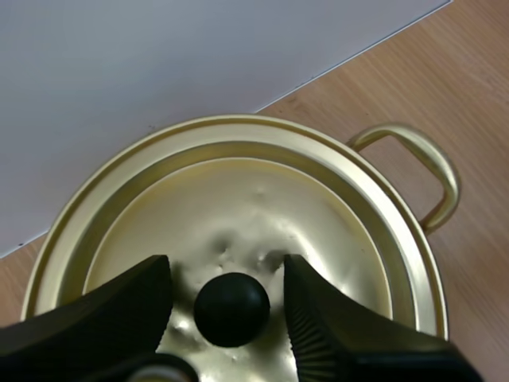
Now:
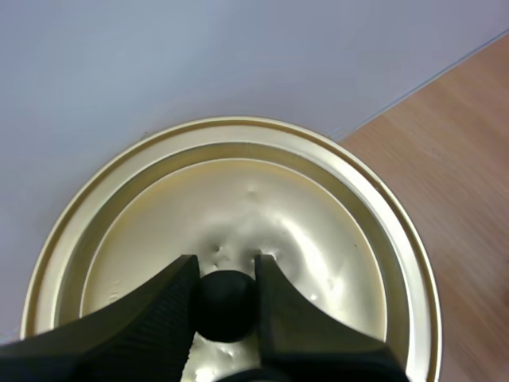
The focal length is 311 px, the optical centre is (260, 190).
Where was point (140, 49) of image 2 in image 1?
out of view
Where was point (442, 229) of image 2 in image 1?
[489, 180]
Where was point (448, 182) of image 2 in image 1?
[499, 120]
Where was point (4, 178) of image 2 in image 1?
out of view
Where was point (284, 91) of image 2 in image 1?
out of view
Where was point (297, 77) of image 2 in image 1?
out of view
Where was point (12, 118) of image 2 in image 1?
out of view
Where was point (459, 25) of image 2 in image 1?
out of view
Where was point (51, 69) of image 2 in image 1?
out of view
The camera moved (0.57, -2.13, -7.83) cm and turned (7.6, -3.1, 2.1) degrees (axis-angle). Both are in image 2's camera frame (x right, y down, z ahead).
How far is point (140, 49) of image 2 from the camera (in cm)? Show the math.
Same point in image 1: out of view, so can't triangulate
Depth ≈ 40.2 cm
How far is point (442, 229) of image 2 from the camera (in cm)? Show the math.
Same point in image 1: (489, 180)
Lens distortion: small
Corrected for the turn = (489, 180) rotated by (-7.6, 3.1, -2.1) degrees = (517, 213)
Parallax in x = 517 − 442 = 75 px
Pixels from centre = 517 − 260 = 257 px
Depth = (focal length × move right − pixels from centre × move ahead) / parallax = (311 × 0.57 − 257 × (-7.83)) / 75 = (177.27 − (-2012.31)) / 75 = 2189.58 / 75 = 29.2 cm
